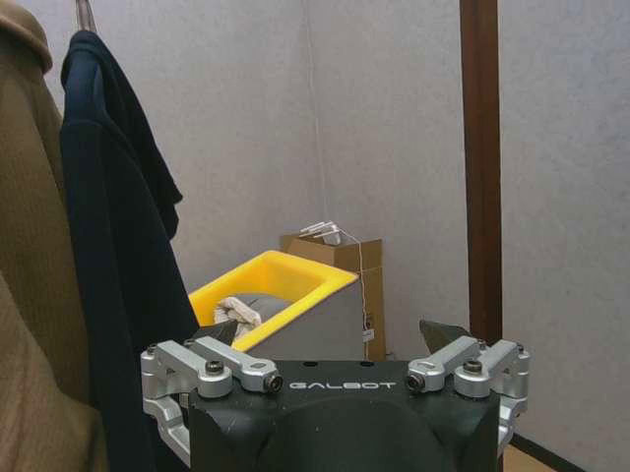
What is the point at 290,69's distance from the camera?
1.585 metres

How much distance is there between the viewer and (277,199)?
1.656 m
